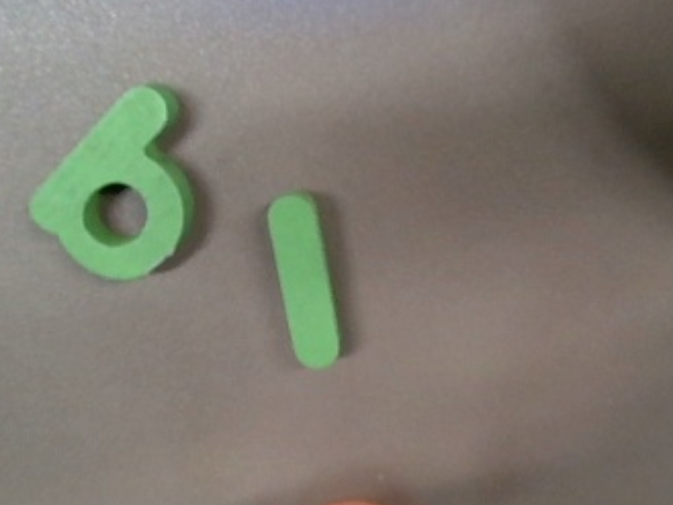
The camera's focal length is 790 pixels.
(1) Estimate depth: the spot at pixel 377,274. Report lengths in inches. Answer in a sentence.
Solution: The z-distance from the camera to the spot at pixel 377,274 is 5.9 inches.
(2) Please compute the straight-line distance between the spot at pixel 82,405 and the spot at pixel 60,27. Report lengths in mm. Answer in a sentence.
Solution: The Euclidean distance from the spot at pixel 82,405 to the spot at pixel 60,27 measures 71 millimeters.
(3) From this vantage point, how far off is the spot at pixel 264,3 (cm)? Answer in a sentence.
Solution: The distance from the camera to the spot at pixel 264,3 is 14.3 centimeters.
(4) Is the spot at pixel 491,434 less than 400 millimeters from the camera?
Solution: yes
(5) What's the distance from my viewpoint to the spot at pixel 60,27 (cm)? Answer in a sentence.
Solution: The depth of the spot at pixel 60,27 is 14.6 centimeters.
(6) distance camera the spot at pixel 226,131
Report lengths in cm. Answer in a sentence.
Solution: Looking through the camera, the spot at pixel 226,131 is about 14.8 centimeters away.
